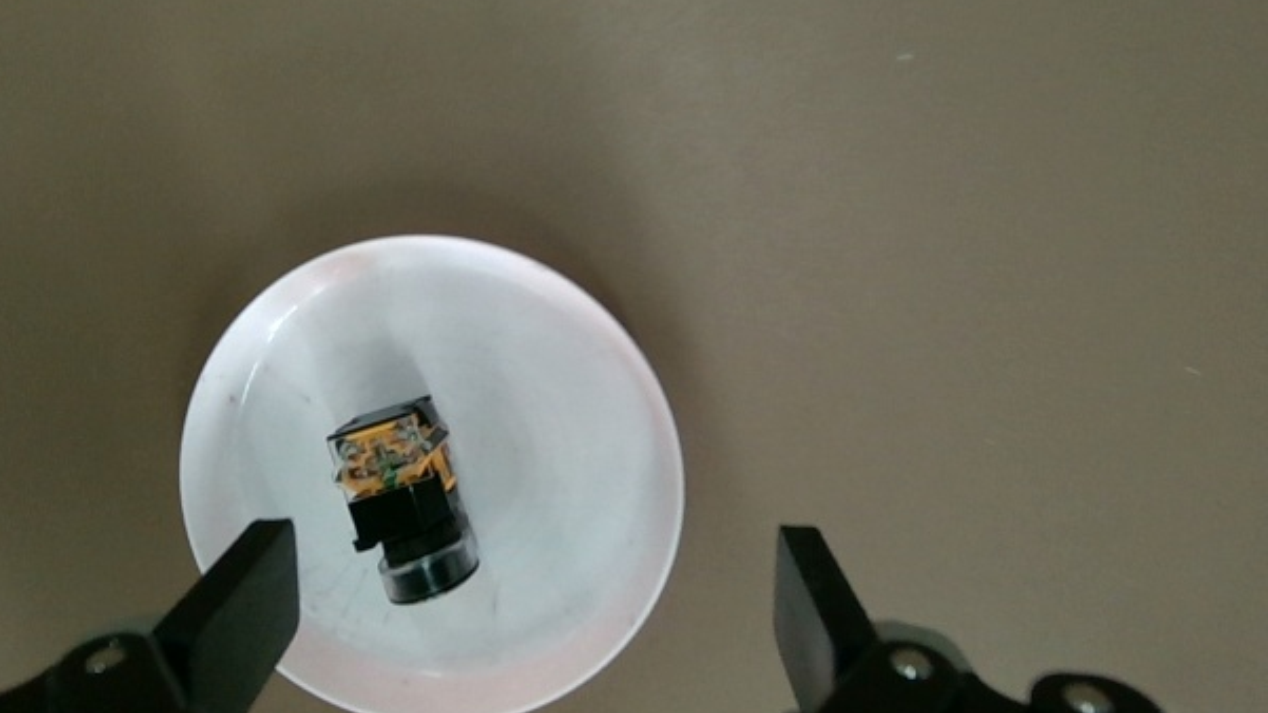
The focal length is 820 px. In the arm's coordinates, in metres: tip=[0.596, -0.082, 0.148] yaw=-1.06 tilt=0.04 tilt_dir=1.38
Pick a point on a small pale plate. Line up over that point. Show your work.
Small pale plate: at (547, 397)
Going straight down, the gripper lands at: (578, 375)
Offset right in the image ≈ -0.012 m
Offset up in the image ≈ -0.009 m
Image right, in the arm's axes = (cos(yaw), sin(yaw)) = (cos(-1.06), sin(-1.06)) = (0.489, -0.872)
Image up, in the arm's axes = (-sin(yaw), cos(yaw)) = (0.872, 0.489)
Move = offset right * image right + offset up * image up = -0.012 * (0.489, -0.872) + (-0.009) * (0.872, 0.489) = (-0.014, 0.006) m
New position = tip + move = (0.596, -0.082) + (-0.014, 0.006) = (0.582, -0.076) m
Distance to move = sqrt((-0.014)^2 + 0.006^2) = 0.015 m
Lined up already (within 0.02 m)? 0.015 < 0.02, so yes
